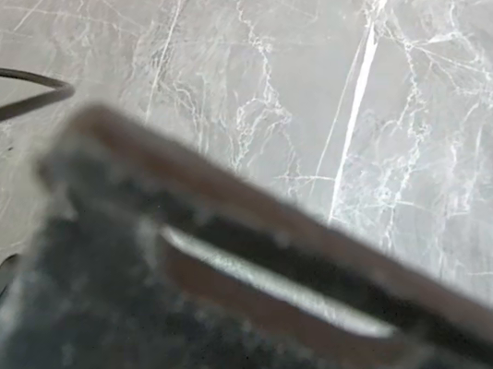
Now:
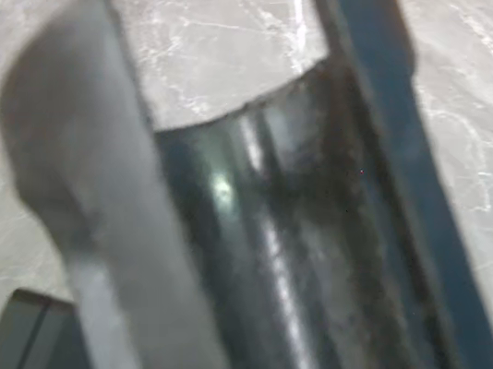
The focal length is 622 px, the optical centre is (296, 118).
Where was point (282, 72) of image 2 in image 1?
[353, 29]
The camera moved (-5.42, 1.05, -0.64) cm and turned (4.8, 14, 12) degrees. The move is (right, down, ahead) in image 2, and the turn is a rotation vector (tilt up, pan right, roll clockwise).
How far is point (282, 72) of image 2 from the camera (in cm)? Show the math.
In image 1: (353, 29)
Lens distortion: small, but non-square pixels can throw off triangulation
Estimated depth: about 36.9 cm
